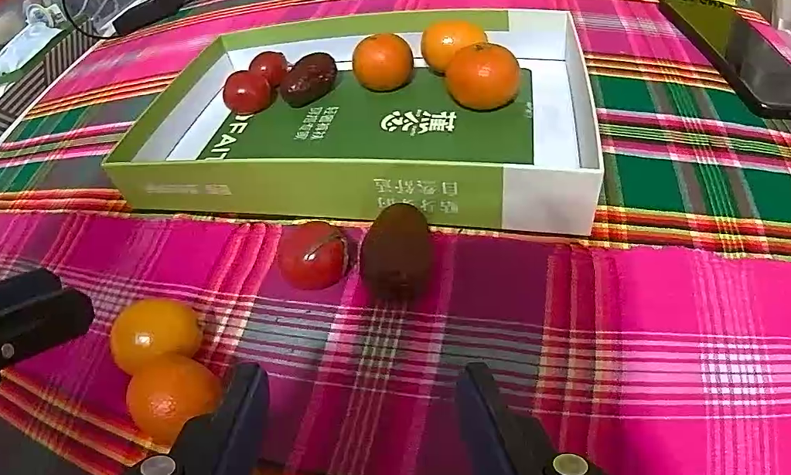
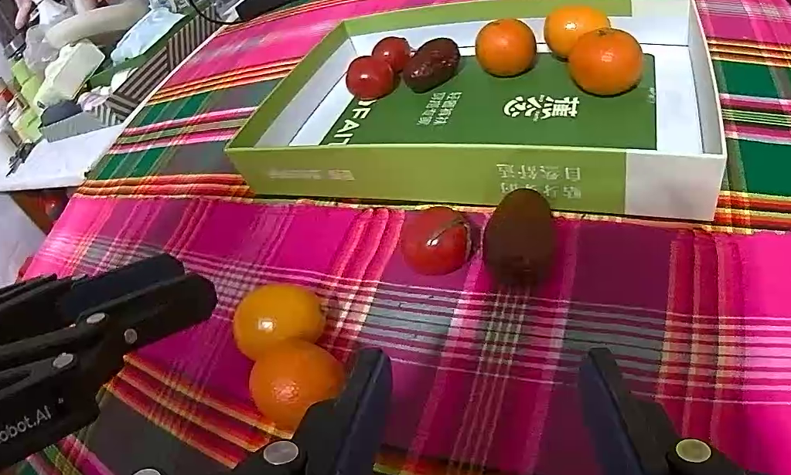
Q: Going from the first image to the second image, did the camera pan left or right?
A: Left.
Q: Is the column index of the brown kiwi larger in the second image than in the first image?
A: Yes.
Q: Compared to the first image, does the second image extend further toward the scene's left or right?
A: Left.
